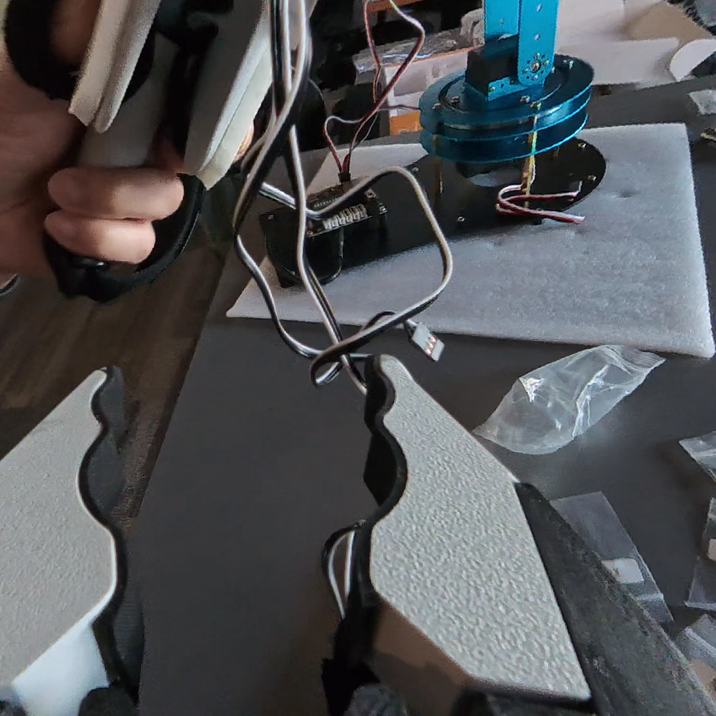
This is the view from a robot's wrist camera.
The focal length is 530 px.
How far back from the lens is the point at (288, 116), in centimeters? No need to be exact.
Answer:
12 centimeters
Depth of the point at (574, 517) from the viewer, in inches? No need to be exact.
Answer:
11 inches
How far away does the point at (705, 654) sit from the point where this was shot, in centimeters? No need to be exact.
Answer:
23 centimeters
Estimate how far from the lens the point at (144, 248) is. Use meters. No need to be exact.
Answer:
0.20 meters
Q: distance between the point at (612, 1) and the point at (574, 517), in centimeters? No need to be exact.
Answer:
160 centimeters
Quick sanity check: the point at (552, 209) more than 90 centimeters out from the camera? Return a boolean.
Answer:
false
